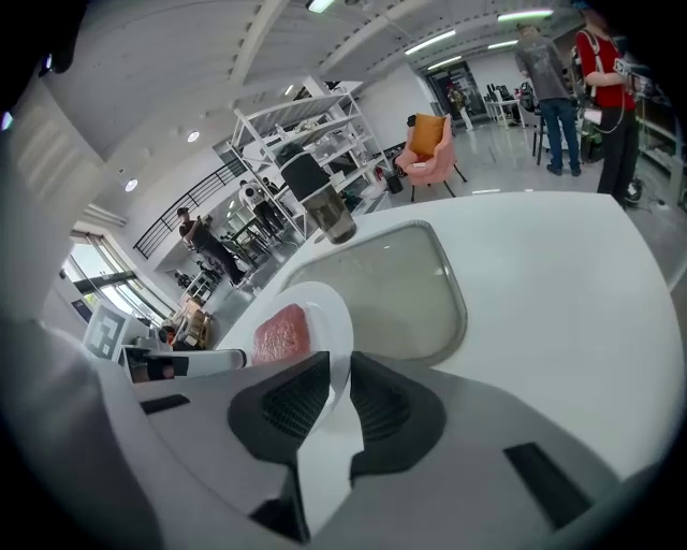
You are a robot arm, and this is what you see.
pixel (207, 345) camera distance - 186 cm.
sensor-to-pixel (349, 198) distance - 224 cm.
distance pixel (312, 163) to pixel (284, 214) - 199 cm.
